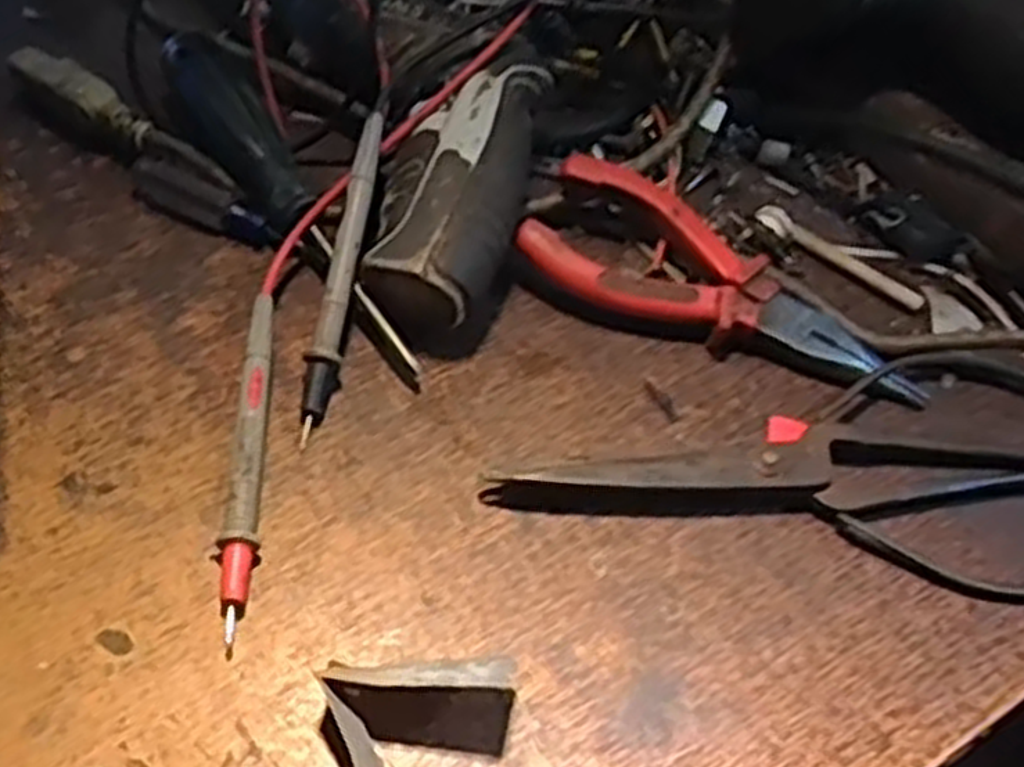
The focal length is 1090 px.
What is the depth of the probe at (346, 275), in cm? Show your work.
Edges: (373, 112), (310, 435)
Real span across the view ≈ 11.3 cm
Span in the image = √((373 - 310)² + (435 - 112)²) = 329 px
Depth = focal length × real span / span in the image = 1090 × 11.3 / 329 = 37.4 cm
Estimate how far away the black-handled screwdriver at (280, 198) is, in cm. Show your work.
Edges: (202, 34), (413, 391)
Real span across the view ≈ 14.9 cm
Span in the image = √((413 - 202)² + (391 - 34)²) = 415 px
Depth = focal length × real span / span in the image = 1090 × 14.9 / 415 = 39.1 cm
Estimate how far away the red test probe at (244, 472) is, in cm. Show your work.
Edges: (257, 295), (230, 654)
Real span across the view ≈ 11.4 cm
Span in the image = √((257 - 230)² + (654 - 295)²) = 360 px
Depth = focal length × real span / span in the image = 1090 × 11.4 / 360 = 34.5 cm
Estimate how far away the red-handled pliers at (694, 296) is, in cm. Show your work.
Edges: (523, 217), (923, 399)
Real span across the view ≈ 15.4 cm
Span in the image = √((923 - 523)² + (399 - 217)²) = 439 px
Depth = focal length × real span / span in the image = 1090 × 15.4 / 439 = 38.2 cm
